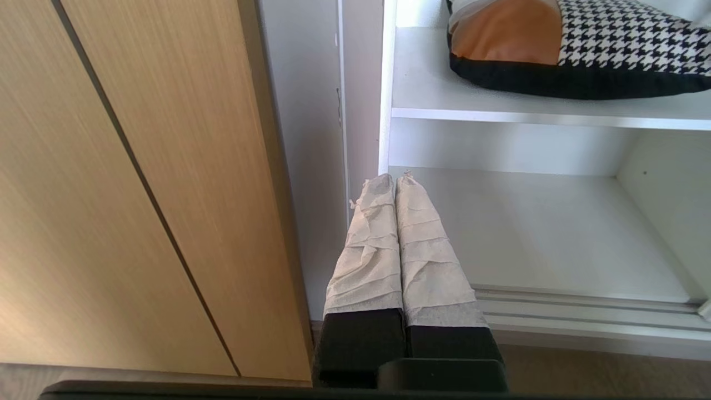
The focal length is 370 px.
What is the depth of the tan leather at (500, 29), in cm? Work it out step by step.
True span: about 16.3 cm
Edges: (453, 26), (561, 33)
Span in pixels = sqrt((561 - 453)^2 + (33 - 26)^2) = 108 px
Depth = focal length * true span / span in pixels = 370 * 16.3 / 108 = 55.8 cm
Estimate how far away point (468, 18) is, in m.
0.576
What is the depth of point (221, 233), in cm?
40.7
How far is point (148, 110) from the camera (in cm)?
31.8
